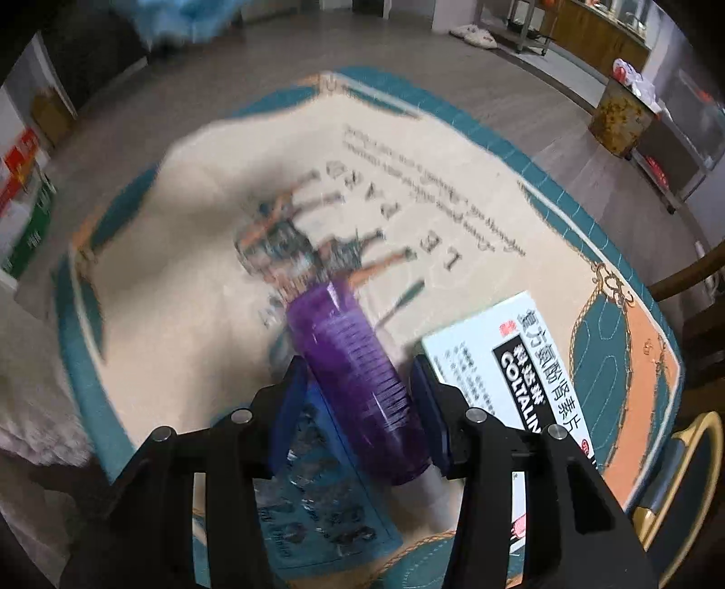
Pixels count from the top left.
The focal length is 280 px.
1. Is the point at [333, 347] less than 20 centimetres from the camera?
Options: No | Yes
Yes
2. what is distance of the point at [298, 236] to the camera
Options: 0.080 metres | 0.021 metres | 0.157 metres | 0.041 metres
0.157 metres
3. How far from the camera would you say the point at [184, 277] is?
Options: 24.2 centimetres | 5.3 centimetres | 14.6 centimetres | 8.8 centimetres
14.6 centimetres
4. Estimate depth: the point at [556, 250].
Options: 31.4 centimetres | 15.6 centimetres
15.6 centimetres
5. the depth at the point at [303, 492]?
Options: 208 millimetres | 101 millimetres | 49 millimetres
101 millimetres
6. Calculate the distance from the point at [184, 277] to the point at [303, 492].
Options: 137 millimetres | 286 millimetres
137 millimetres
